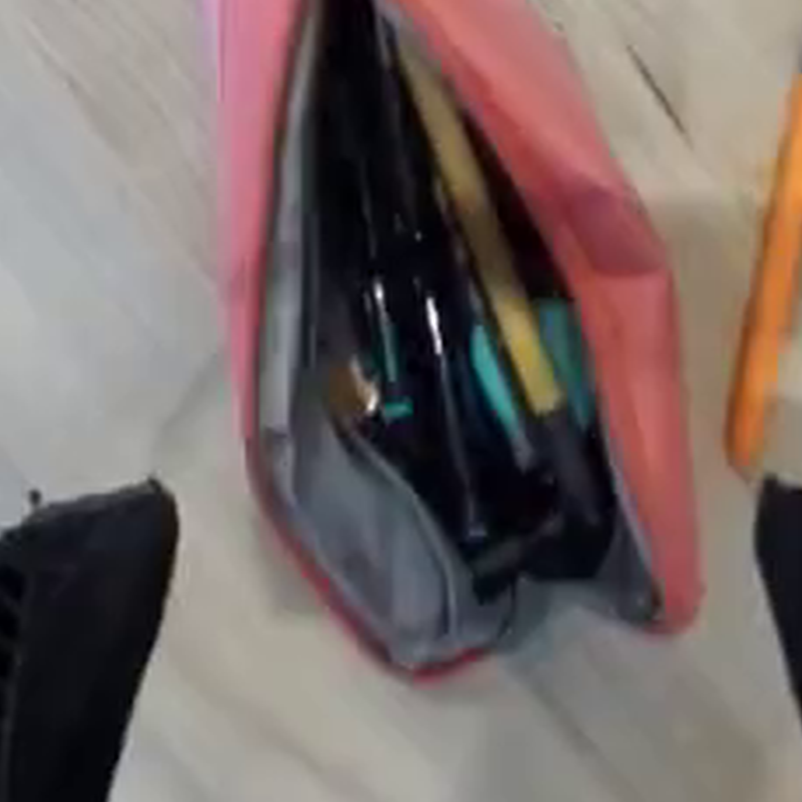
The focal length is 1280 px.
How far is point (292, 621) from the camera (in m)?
0.393
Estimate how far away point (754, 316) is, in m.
0.368
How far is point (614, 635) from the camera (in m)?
0.392
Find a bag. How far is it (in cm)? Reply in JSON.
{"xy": [446, 260], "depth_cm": 34.3}
